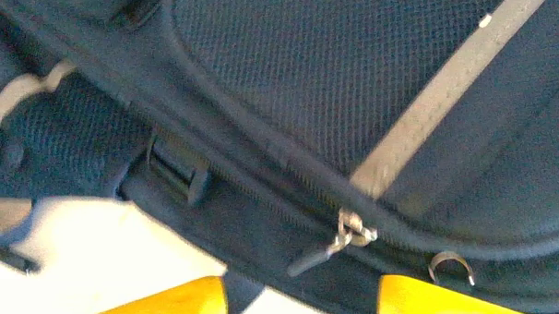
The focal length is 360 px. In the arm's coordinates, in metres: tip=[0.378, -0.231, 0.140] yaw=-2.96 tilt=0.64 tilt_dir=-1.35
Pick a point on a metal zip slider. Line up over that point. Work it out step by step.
Metal zip slider: at (353, 234)
Going straight down, the gripper lands at: (306, 271)
Offset right in the image ≈ 0.016 m
Offset up in the image ≈ 0.015 m
Image right, in the arm's axes = (cos(yaw), sin(yaw)) = (cos(-2.96), sin(-2.96)) = (-0.984, -0.181)
Image up, in the arm's axes = (-sin(yaw), cos(yaw)) = (0.181, -0.984)
Move = offset right * image right + offset up * image up = 0.016 * (-0.984, -0.181) + 0.015 * (0.181, -0.984) = (-0.013, -0.018) m
Goal = tip + move = (0.378, -0.231) + (-0.013, -0.018) = (0.365, -0.249) m
Distance to move = sqrt((-0.013)^2 + (-0.018)^2) = 0.022 m
Lined up before moving (within 0.02 m)? 0.022 >= 0.02, so no
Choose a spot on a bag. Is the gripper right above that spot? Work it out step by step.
Bag: at (380, 93)
Going straight down, the gripper lands at: (306, 271)
Offset right in the image ≈ 0.024 m
Offset up in the image ≈ 0.057 m
Image right, in the arm's axes = (cos(yaw), sin(yaw)) = (cos(-2.96), sin(-2.96)) = (-0.984, -0.181)
Image up, in the arm's axes = (-sin(yaw), cos(yaw)) = (0.181, -0.984)
Move = offset right * image right + offset up * image up = 0.024 * (-0.984, -0.181) + 0.057 * (0.181, -0.984) = (-0.013, -0.060) m
Goal = tip + move = (0.378, -0.231) + (-0.013, -0.060) = (0.365, -0.291) m
Distance to move = sqrt((-0.013)^2 + (-0.060)^2) = 0.061 m
Lined up (within 0.02 m)? 0.061 >= 0.02, so no
